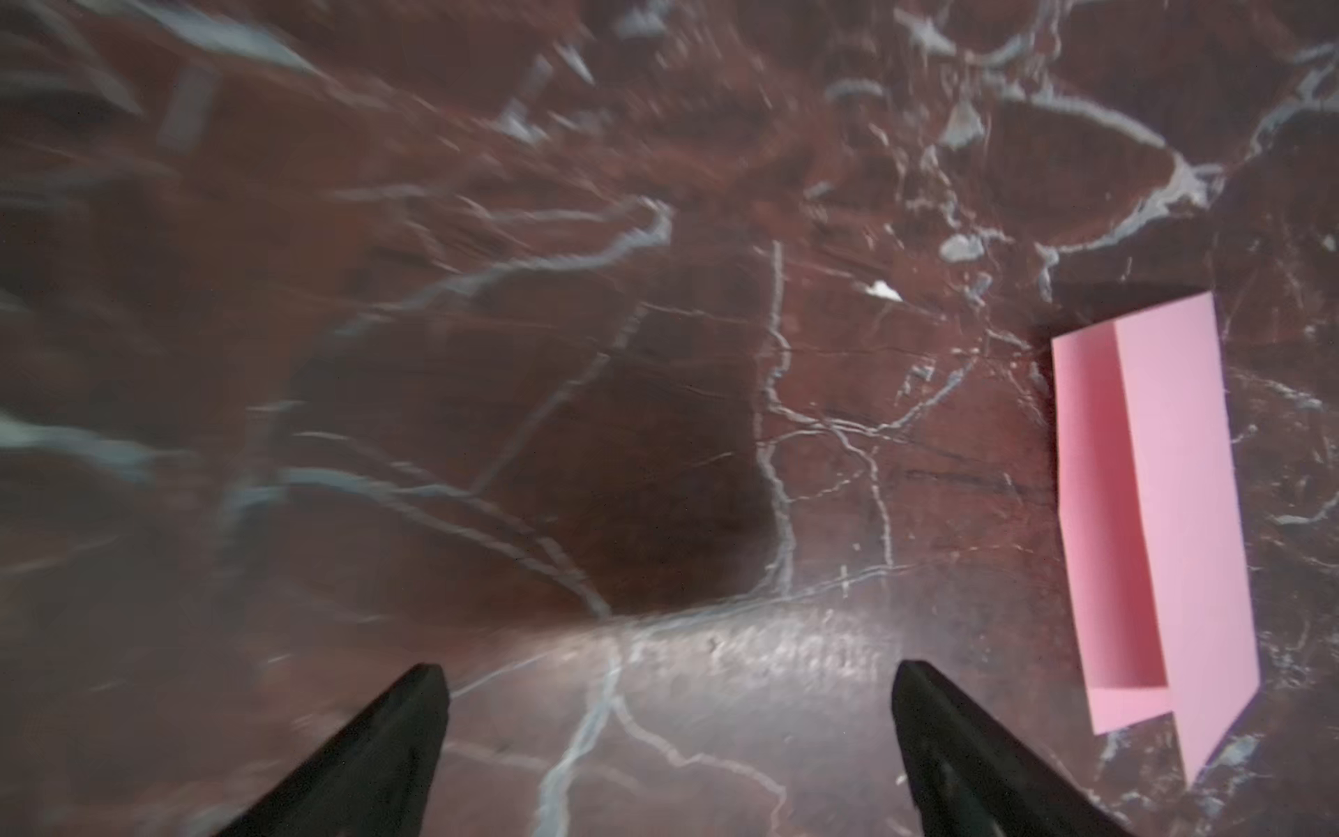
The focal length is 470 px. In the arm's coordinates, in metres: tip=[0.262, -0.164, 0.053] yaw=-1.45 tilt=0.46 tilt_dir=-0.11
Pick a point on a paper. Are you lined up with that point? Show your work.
Paper: pixel (1160, 508)
Spot straight below the gripper: (653, 601)
Offset right in the picture ≈ 0.159 m
Offset up in the picture ≈ 0.023 m
Picture right, in the arm's axes = (cos(yaw), sin(yaw)) = (cos(-1.45), sin(-1.45)) = (0.121, -0.993)
Picture up, in the arm's axes = (-sin(yaw), cos(yaw)) = (0.993, 0.121)
Move = offset right × picture right + offset up × picture up = 0.159 × (0.121, -0.993) + 0.023 × (0.993, 0.121) = (0.042, -0.155) m
New position = tip + move = (0.262, -0.164) + (0.042, -0.155) = (0.304, -0.319) m
Distance to move = √(0.042² + (-0.155)²) = 0.161 m
Lined up (within 0.02 m)? 0.161 ≥ 0.02, so no
